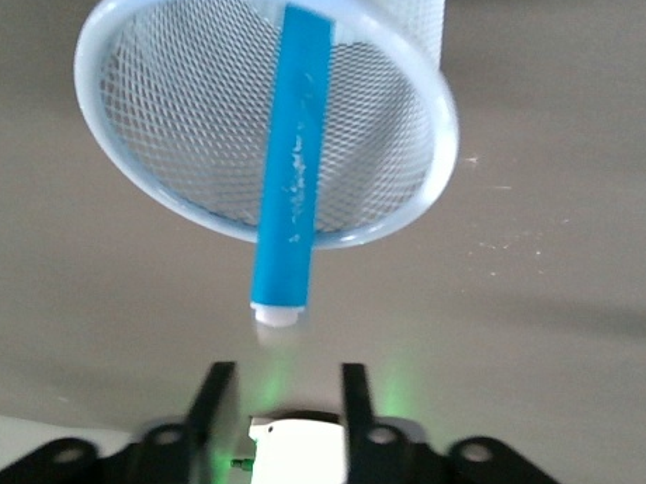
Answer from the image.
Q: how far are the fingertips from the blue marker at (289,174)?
That's about 73 mm.
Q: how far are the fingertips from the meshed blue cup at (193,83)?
That's about 101 mm.
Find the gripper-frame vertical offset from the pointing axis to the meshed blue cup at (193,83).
Move the gripper 98 mm up.
